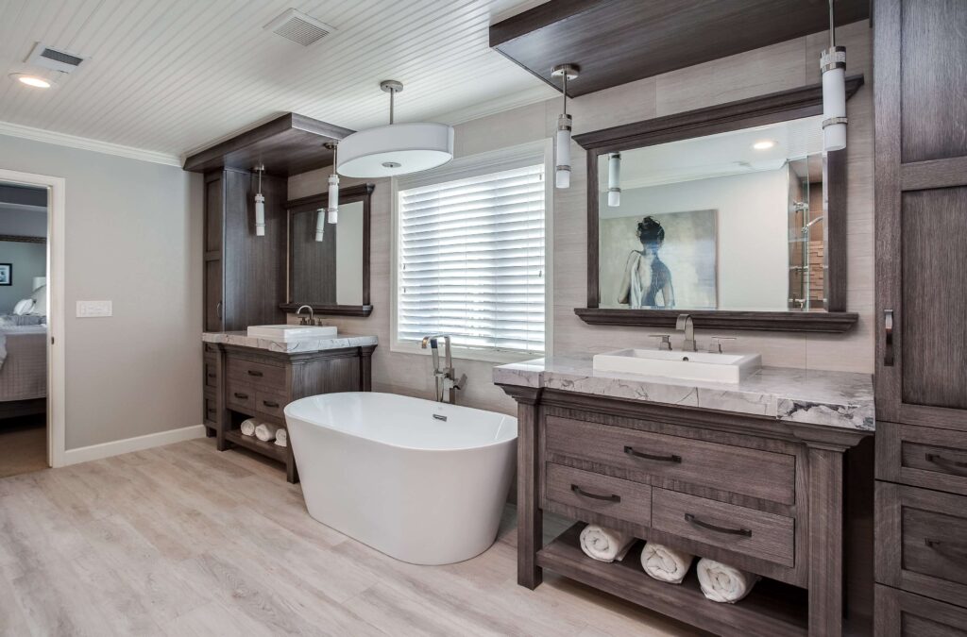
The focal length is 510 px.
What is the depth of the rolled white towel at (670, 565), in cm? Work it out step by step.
Opposite edges: (640, 554), (688, 571)
Real size: about 18.6 cm
Size in the image = sqrt((688 - 640)^2 + (571 - 554)^2) = 51 px
Depth = focal length * real size / size in the image = 510 * 18.6 / 51 = 186.0 cm
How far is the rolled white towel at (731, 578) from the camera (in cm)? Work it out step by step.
Opposite edges: (696, 565), (754, 585)
Real size: about 21.3 cm
Size in the image = sqrt((754 - 696)^2 + (585 - 565)^2) = 61 px
Depth = focal length * real size / size in the image = 510 * 21.3 / 61 = 178.1 cm
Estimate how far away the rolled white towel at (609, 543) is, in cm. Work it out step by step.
Opposite edges: (579, 535), (626, 552)
Real size: about 20.0 cm
Size in the image = sqrt((626 - 579)^2 + (552 - 535)^2) = 50 px
Depth = focal length * real size / size in the image = 510 * 20.0 / 50 = 204.0 cm
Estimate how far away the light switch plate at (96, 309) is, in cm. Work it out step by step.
Opposite edges: (75, 309), (112, 309)
Real size: about 27.7 cm
Size in the image = 112 - 75 = 37 px
Depth = focal length * real size / size in the image = 510 * 27.7 / 37 = 381.8 cm
